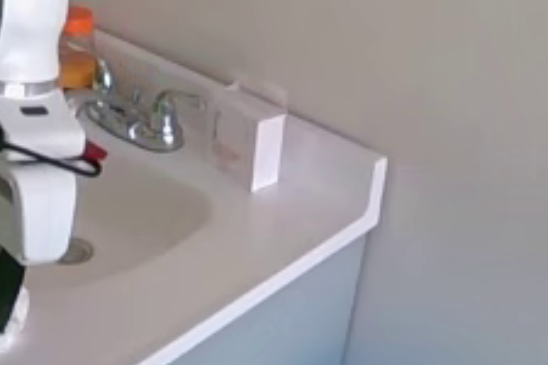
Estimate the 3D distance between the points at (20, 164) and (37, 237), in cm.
5.5
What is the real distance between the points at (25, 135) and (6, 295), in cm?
15.7
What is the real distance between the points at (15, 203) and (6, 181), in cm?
2.5
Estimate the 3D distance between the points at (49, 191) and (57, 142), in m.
0.04
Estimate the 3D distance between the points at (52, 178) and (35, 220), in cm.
3.3
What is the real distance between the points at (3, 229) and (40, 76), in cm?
11.9
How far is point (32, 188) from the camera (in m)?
0.69
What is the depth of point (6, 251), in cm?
74.8
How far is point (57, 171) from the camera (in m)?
0.70
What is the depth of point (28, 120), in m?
0.69
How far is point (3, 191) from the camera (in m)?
0.73
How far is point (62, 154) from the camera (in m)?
0.70
